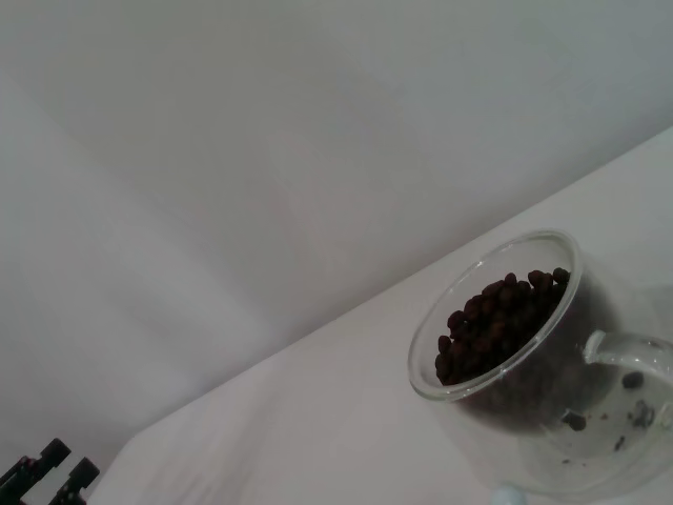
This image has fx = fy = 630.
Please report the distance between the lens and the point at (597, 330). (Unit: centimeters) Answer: Depth: 22.9 centimeters.
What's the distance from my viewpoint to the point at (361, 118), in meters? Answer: 0.516 meters from the camera.
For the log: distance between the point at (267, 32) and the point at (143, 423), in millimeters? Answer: About 612 millimeters.
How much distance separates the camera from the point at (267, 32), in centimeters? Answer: About 49.3 centimeters from the camera.
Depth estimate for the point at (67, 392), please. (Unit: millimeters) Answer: I'd estimate 893 millimeters.
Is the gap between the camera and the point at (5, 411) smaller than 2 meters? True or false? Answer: true
